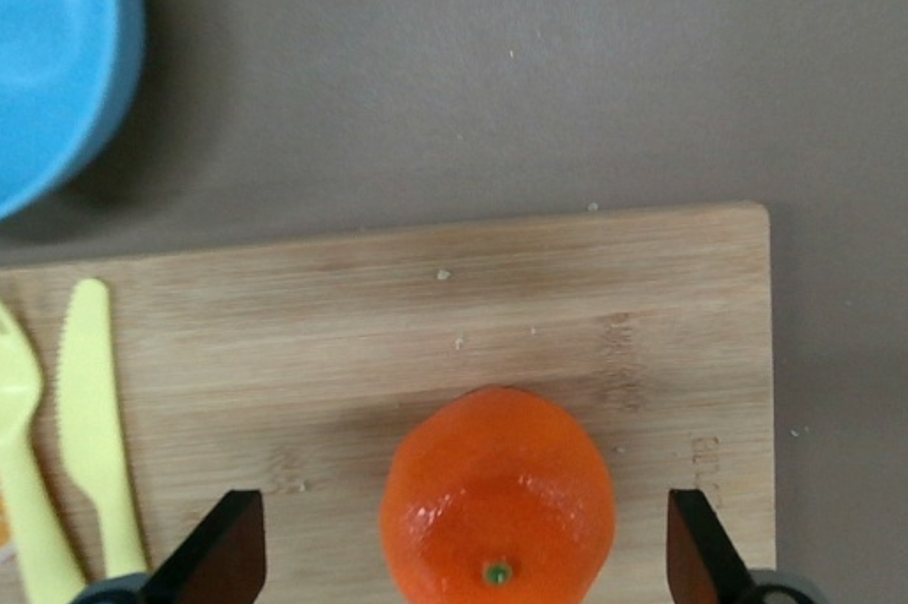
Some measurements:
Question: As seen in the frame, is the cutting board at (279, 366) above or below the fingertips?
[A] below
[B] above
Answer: [B]

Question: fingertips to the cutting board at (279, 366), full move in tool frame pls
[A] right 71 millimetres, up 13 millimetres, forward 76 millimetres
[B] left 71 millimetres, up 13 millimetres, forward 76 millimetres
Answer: [B]

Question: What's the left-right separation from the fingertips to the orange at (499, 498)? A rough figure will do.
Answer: right 7 millimetres

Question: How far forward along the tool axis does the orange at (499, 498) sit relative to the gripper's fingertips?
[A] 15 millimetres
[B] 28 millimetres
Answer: [B]

